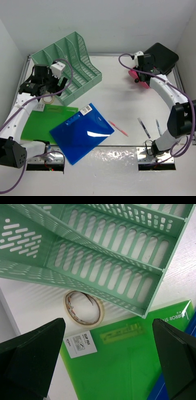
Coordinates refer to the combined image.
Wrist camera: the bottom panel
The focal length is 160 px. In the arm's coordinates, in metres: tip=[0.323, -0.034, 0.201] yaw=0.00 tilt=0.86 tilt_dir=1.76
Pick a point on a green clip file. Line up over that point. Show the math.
Green clip file: pixel (125, 368)
Going straight down, the gripper lands at: (126, 310)
Gap right in the picture ≈ -0.014 m
Gap up in the picture ≈ -0.135 m
Picture right, in the arm's axes = (cos(yaw), sin(yaw)) = (cos(0.00), sin(0.00)) = (1.000, 0.000)
Picture up, in the arm's axes = (-sin(yaw), cos(yaw)) = (0.000, 1.000)
Move = gap right · picture right + gap up · picture up = -0.014 · (1.000, 0.000) + (-0.135) · (0.000, 1.000) = (-0.014, -0.135) m
Goal = tip + move = (0.323, -0.034) + (-0.014, -0.135) = (0.309, -0.169) m
Length of the move = √((-0.014)² + (-0.135)²) = 0.136 m
Already lined up (within 0.02 m)? 0.136 ≥ 0.02, so no
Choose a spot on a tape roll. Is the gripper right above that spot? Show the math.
Tape roll: pixel (83, 308)
Going straight down, the gripper lands at: (126, 310)
Gap right in the picture ≈ -0.113 m
Gap up in the picture ≈ -0.003 m
Picture right, in the arm's axes = (cos(yaw), sin(yaw)) = (cos(0.00), sin(0.00)) = (1.000, 0.000)
Picture up, in the arm's axes = (-sin(yaw), cos(yaw)) = (0.000, 1.000)
Move = gap right · picture right + gap up · picture up = -0.113 · (1.000, 0.000) + (-0.003) · (0.000, 1.000) = (-0.113, -0.003) m
Goal = tip + move = (0.323, -0.034) + (-0.113, -0.003) = (0.210, -0.037) m
Length of the move = √((-0.113)² + (-0.003)²) = 0.113 m
Lined up (within 0.02 m)? 0.113 ≥ 0.02, so no
